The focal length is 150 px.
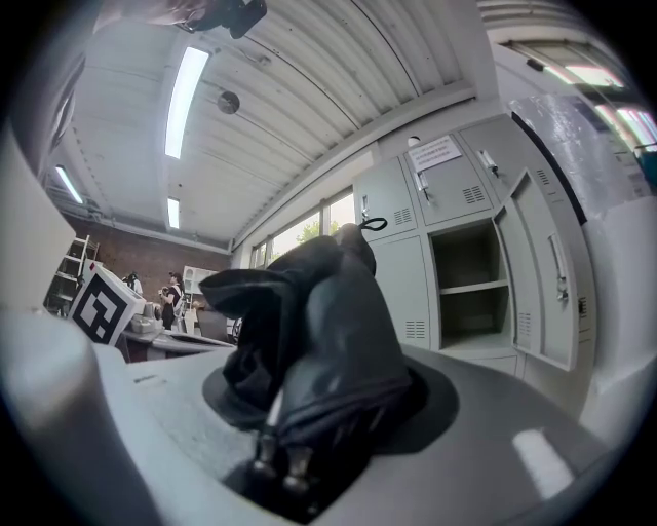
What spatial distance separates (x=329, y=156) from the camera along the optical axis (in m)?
1.717

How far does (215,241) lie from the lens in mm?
3932

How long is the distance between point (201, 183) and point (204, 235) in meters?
2.378

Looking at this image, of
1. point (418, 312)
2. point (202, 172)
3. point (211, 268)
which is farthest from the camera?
point (211, 268)

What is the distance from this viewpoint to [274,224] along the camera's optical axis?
2930 millimetres

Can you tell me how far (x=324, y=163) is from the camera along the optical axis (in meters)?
1.738

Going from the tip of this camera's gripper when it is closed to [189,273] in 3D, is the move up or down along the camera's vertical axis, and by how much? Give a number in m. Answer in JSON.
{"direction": "down", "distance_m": 0.237}

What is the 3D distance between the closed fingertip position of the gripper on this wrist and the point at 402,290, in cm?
53.4

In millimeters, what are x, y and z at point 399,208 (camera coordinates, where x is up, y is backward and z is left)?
(238, -627, -310)

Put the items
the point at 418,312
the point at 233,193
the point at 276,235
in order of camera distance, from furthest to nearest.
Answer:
the point at 276,235 > the point at 233,193 > the point at 418,312

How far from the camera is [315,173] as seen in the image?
186.5 centimetres

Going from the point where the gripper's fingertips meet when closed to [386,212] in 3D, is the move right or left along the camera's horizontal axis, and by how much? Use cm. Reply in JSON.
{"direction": "right", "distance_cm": 27.0}

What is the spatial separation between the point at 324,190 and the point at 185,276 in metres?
3.861

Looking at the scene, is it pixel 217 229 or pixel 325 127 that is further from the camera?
pixel 217 229

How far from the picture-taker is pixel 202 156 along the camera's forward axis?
1.573 meters

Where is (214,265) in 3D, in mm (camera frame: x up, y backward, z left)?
(-95, -3776, 3235)

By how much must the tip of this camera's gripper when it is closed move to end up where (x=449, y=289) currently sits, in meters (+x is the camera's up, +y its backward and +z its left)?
(-0.046, -0.373, -0.444)

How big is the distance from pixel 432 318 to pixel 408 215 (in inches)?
16.38

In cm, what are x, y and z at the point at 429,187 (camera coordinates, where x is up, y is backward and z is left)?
(31.2, -54.5, -41.9)

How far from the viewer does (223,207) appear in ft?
8.956

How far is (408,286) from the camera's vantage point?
21.38 inches

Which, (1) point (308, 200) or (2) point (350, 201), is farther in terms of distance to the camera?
(1) point (308, 200)

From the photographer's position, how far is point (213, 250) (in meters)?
3.807

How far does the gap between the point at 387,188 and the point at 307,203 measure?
184.0cm

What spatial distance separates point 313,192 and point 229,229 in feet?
9.325

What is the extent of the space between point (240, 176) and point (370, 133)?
6.427 feet
